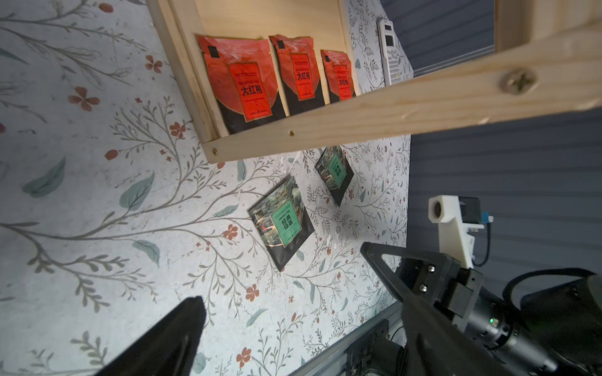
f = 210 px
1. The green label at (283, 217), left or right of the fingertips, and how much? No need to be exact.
left: 0.02 m
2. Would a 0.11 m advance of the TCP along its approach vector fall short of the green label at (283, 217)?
yes
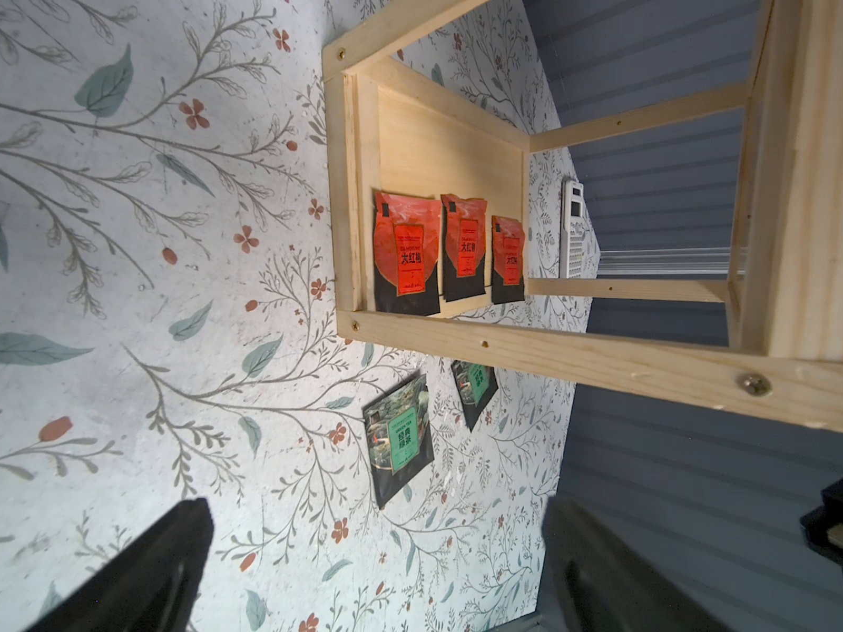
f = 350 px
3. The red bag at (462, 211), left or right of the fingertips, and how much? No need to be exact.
right: 0.08 m
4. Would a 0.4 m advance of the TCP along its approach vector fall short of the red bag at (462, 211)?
no
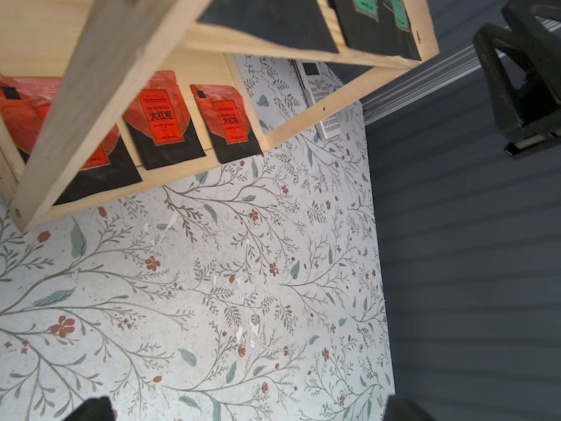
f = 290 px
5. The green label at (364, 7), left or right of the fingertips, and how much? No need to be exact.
right: 0.07 m
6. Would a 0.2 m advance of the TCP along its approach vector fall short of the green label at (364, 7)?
no
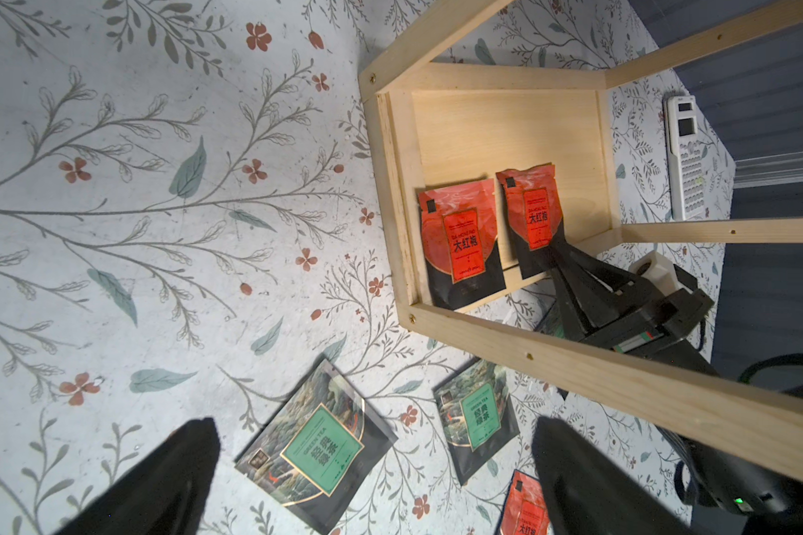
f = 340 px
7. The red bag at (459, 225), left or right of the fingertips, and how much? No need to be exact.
right: 0.07 m
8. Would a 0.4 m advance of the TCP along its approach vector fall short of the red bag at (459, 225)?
no
